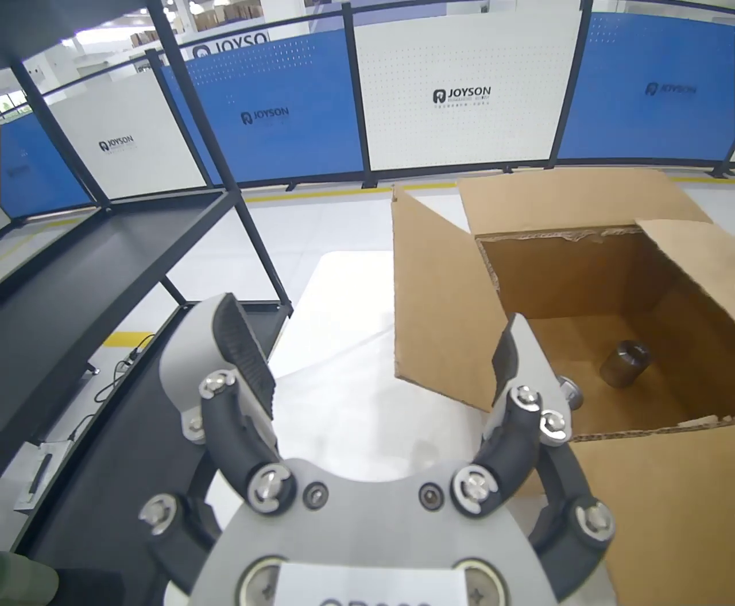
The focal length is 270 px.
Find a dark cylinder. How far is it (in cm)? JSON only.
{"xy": [626, 364], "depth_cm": 30.3}
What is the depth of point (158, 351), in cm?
75.9
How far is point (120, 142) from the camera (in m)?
2.075
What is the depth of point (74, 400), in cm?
108.0
